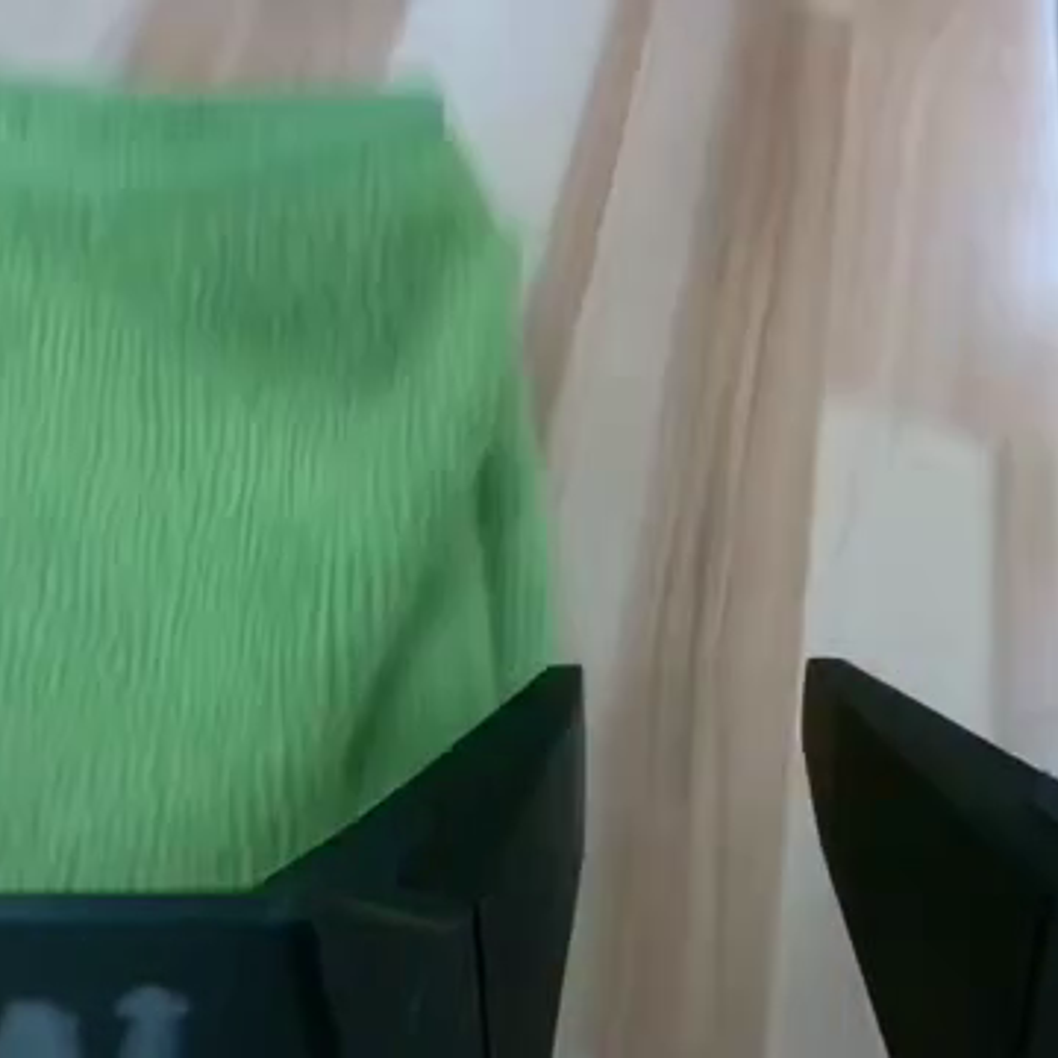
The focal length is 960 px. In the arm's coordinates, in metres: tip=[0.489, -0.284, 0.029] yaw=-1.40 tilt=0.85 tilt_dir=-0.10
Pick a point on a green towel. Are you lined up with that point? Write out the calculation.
Green towel: at (101, 562)
Where the gripper would land, going straight down: (624, 754)
Gap right in the image ≈ -0.067 m
Gap up in the image ≈ 0.014 m
Image right, in the arm's axes = (cos(yaw), sin(yaw)) = (cos(-1.40), sin(-1.40)) = (0.170, -0.985)
Image up, in the arm's axes = (-sin(yaw), cos(yaw)) = (0.985, 0.170)
Move = gap right × image right + gap up × image up = -0.067 × (0.170, -0.985) + 0.014 × (0.985, 0.170) = (0.002, 0.068) m
Goal = tip + move = (0.489, -0.284) + (0.002, 0.068) = (0.491, -0.216) m
Length of the move = √(0.002² + 0.068²) = 0.068 m
Lined up (within 0.02 m)? 0.068 ≥ 0.02, so no
